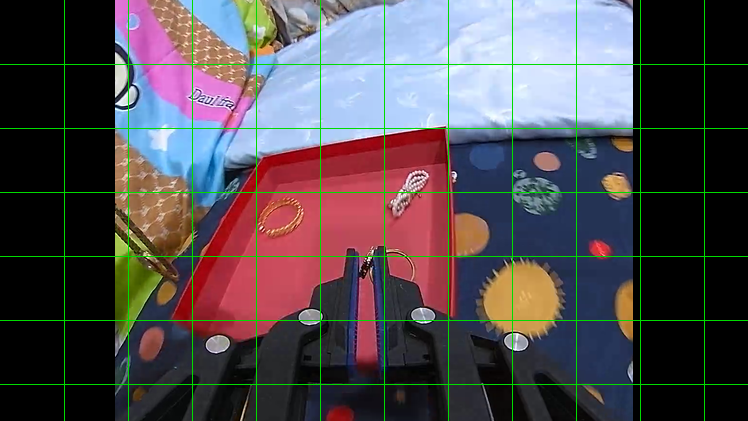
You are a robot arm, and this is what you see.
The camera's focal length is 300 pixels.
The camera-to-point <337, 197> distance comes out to 35 cm.
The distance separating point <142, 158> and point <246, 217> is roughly 26 cm.
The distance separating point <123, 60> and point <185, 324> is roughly 51 cm.
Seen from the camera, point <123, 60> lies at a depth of 37 cm.
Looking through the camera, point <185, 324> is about 23 cm away.
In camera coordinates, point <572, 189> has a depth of 26 cm.
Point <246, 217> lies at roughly 34 cm from the camera.
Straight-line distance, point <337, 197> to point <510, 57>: 38 cm.
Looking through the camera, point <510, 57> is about 43 cm away.
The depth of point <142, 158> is 39 cm.
